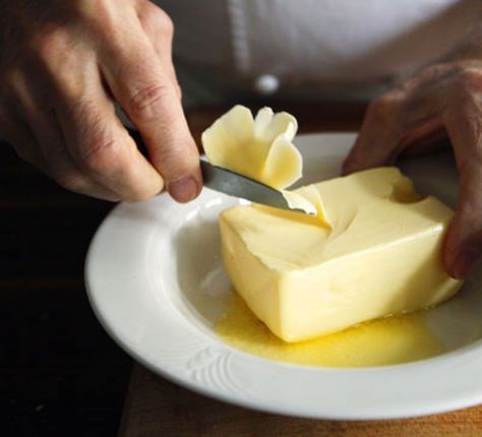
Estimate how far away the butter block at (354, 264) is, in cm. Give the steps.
Opposite edges: (226, 272), (453, 213)
True span ≈ 10.3 cm
Span in pixels = √((453 - 226)² + (272 - 213)²) = 235 px
Focal length ≈ 1140 px
Depth = focal length × true span / span in pixels = 1140 × 10.3 / 235 = 50.0 cm
